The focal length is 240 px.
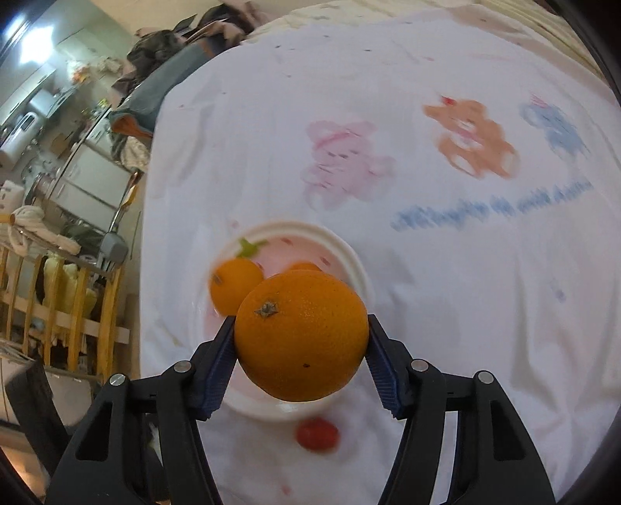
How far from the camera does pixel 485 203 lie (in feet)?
0.562

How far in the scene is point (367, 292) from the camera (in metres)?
0.187

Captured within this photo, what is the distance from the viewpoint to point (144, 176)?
6.295ft

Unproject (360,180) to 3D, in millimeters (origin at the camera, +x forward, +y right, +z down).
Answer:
(243, 64, -84)

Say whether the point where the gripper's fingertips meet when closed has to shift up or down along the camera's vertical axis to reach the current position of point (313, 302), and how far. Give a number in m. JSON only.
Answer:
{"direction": "up", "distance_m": 0.019}

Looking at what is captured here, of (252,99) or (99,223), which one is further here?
(99,223)

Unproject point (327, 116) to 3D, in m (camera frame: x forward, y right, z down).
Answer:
(0.298, 0.038, -0.202)

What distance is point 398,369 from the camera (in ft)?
0.244

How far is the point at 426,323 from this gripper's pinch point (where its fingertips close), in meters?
0.108

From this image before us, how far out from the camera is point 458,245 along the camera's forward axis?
174mm

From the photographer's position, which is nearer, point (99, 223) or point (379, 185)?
point (379, 185)

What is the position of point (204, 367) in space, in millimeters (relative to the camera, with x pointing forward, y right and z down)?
(76, -35, 40)

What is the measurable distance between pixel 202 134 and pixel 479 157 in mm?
433

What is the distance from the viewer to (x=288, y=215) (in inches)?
10.49

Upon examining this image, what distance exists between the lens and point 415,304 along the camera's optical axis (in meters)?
0.178

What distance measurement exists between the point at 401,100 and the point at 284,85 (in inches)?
8.73

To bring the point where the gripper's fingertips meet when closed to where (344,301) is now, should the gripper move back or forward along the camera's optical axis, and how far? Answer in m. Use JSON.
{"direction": "back", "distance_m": 0.030}

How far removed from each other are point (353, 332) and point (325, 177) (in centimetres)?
21.0

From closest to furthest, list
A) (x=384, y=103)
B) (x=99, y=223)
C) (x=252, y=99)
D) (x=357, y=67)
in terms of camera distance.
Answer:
(x=384, y=103), (x=357, y=67), (x=252, y=99), (x=99, y=223)

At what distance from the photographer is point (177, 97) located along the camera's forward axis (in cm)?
37.4

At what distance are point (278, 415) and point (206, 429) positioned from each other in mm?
108

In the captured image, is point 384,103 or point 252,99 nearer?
point 384,103

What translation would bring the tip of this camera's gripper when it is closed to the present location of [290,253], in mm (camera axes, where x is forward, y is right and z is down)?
(115, -12, -42)

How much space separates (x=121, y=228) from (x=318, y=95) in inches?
87.72

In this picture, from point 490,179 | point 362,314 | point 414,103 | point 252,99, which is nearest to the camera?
point 362,314

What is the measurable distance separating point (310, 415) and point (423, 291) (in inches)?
5.75

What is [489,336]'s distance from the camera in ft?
0.454
